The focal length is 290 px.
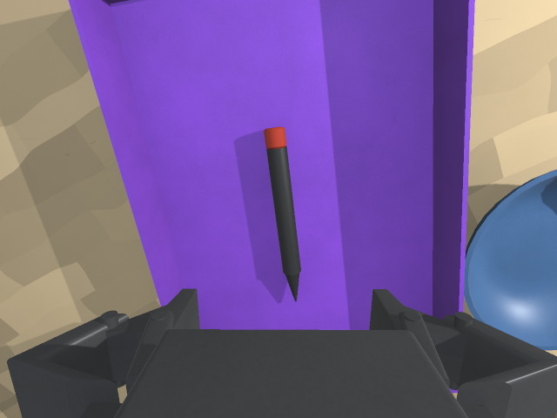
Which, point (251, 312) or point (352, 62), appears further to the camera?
point (251, 312)

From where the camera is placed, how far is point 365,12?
15.1 cm

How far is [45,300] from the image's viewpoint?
0.213 m

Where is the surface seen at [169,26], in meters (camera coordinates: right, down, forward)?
(-0.058, -0.097, 0.156)

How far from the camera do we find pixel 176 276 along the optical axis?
189mm

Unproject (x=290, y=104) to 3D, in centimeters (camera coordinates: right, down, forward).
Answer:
(0.7, -5.8, 16.5)

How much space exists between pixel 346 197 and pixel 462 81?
0.080 m

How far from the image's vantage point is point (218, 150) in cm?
17.4

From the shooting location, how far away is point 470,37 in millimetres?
125

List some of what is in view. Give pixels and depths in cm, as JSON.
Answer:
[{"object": "marker", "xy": [284, 205], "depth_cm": 17.0}, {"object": "tray", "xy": [345, 145], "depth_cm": 17.0}, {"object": "bowl", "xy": [517, 264], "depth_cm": 18.6}]

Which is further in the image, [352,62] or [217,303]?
[217,303]

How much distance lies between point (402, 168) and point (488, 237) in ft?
0.233

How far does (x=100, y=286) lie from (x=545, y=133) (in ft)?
0.976

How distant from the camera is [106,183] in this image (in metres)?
0.186

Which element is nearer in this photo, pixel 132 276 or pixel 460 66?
pixel 460 66

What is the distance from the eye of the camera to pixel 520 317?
18.7 centimetres

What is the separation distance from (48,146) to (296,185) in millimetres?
154

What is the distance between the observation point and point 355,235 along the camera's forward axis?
0.186 metres
